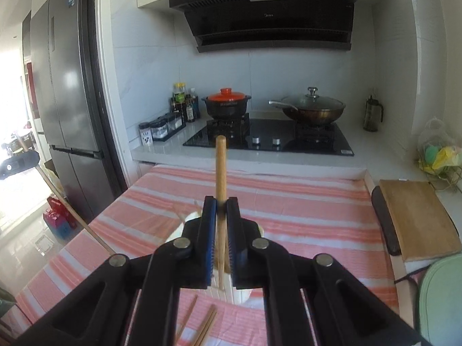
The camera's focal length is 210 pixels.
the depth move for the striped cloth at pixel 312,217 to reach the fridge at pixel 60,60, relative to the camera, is farther
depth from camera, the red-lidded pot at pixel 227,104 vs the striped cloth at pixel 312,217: farther
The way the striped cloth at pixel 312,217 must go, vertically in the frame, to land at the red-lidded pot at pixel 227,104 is up.
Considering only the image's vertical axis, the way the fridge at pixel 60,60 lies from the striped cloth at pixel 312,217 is up.
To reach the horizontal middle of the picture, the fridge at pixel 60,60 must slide right.
